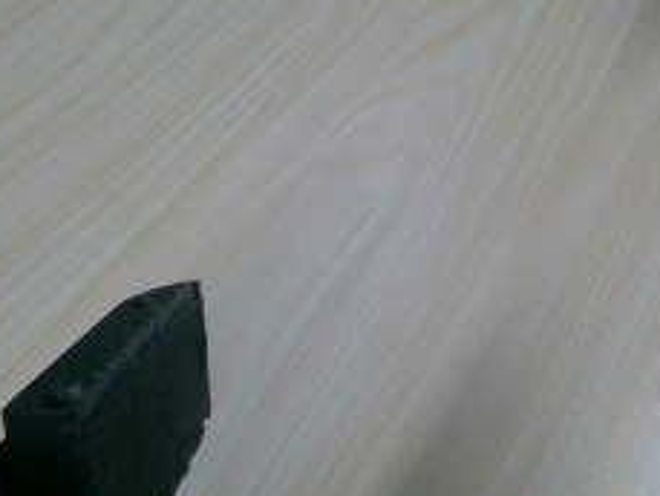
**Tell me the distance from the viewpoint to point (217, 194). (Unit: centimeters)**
21.8 centimeters.

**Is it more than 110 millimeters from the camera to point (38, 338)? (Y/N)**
Y.

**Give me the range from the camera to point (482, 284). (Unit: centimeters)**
19.2 centimeters.

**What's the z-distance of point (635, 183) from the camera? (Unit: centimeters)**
20.9 centimeters.

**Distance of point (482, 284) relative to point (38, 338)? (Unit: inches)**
5.3 inches.

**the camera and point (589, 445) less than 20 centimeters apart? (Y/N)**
Y.

